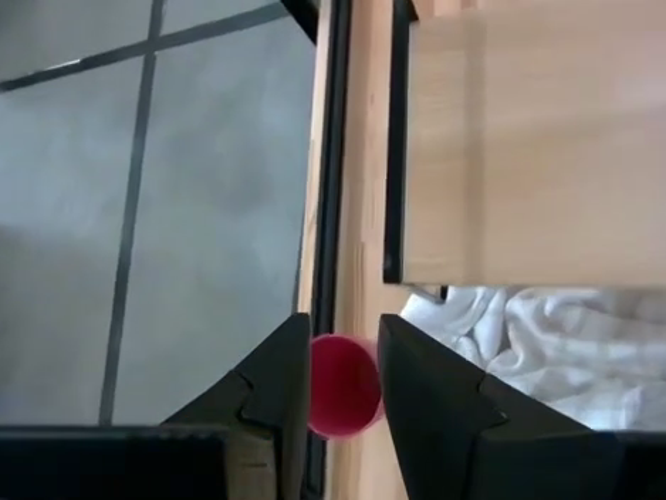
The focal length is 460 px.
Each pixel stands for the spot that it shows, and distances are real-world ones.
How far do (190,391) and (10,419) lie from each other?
1118 millimetres

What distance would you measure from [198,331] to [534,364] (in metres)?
1.458

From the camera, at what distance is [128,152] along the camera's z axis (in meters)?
2.003

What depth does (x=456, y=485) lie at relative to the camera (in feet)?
0.210

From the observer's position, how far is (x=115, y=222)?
195.7cm

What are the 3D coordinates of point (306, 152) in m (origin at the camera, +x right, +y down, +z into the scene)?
(-0.095, -0.331, 1.574)

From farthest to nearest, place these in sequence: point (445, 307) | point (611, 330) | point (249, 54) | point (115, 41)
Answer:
point (115, 41)
point (249, 54)
point (445, 307)
point (611, 330)

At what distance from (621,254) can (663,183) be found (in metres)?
0.045

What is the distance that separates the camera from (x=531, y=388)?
0.344 m

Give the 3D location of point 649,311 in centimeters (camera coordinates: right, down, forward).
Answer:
(23.7, 4.6, 35.3)

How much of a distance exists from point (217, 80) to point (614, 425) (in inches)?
72.66

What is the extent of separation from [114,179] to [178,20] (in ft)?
2.498

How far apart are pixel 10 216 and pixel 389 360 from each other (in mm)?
2816

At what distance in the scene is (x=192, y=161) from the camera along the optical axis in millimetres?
1818

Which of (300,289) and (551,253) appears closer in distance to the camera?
(551,253)

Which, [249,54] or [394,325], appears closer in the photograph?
[394,325]

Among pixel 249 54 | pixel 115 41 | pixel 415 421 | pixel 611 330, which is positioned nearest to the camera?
pixel 415 421

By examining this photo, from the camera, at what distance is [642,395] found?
297 mm

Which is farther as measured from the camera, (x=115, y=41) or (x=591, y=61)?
(x=115, y=41)

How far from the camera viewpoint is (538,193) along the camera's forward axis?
0.958 feet

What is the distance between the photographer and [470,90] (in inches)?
12.64

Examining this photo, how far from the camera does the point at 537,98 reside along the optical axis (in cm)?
30.2

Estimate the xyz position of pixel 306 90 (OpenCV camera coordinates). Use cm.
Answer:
(-9.8, -56.0, 161.9)
